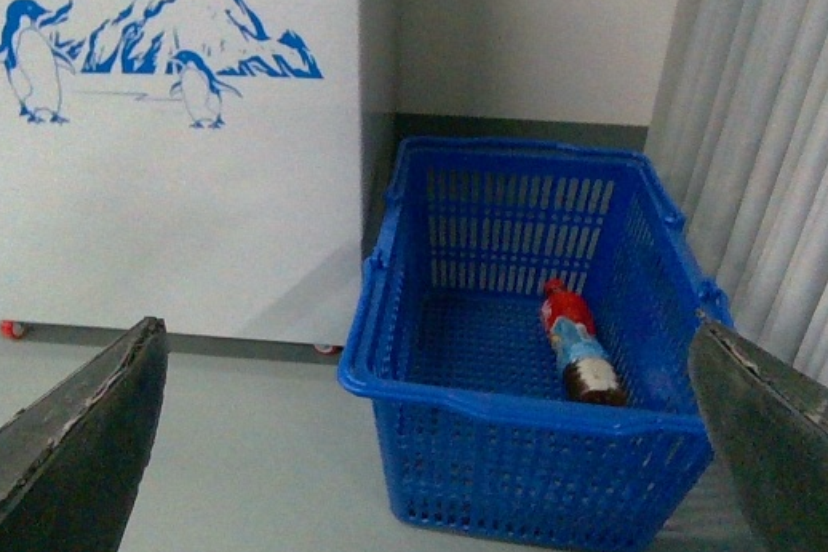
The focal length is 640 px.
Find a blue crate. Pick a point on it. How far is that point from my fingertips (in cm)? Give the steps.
Where the fingertips would meet: at (421, 343), depth ≈ 10.0 cm
Blue crate: at (501, 479), depth ≈ 58.5 cm
Ahead = object depth - fingertip depth = 58.5 - 10.0 = 48.5 cm
Right of the fingertips ≈ 11.2 cm
Down from the fingertips ≈ 23.5 cm
Straight-line distance = √(ahead² + right² + down²) = √(48.5² + 11.2² + 23.5²) = 55.0 cm
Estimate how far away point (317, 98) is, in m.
0.623
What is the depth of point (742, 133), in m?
0.770
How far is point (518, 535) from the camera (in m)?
0.634
